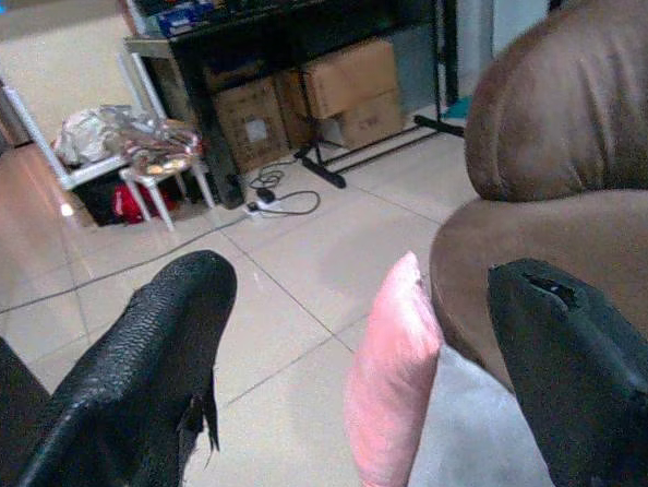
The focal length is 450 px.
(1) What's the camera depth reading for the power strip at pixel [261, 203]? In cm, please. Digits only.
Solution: 179.6
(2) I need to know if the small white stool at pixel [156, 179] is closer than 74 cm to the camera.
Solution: No.
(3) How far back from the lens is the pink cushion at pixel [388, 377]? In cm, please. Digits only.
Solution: 67.4
